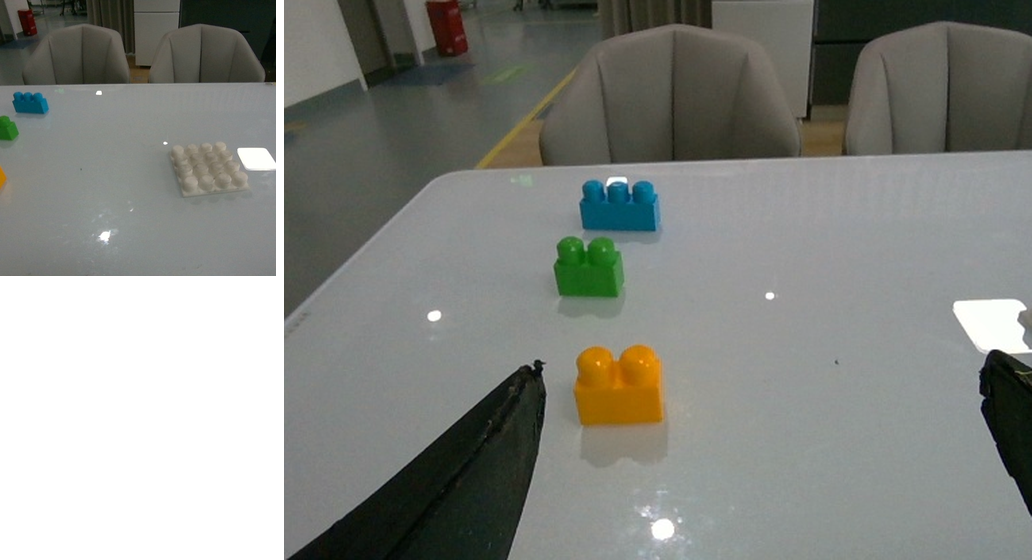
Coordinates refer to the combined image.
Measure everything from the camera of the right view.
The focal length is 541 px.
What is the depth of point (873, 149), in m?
0.931
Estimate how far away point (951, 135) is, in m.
0.973
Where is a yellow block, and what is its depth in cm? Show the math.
Position in the image: (620, 385)
Opposite edges: (574, 387), (662, 383)
Apparent span = √((662 − 574)² + (387 − 383)²) = 88 px
Physical span ≈ 6.5 cm
Depth = focal length × physical span ÷ apparent span = 541 × 6.5 ÷ 88 = 40.0 cm
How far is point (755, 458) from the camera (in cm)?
38.6
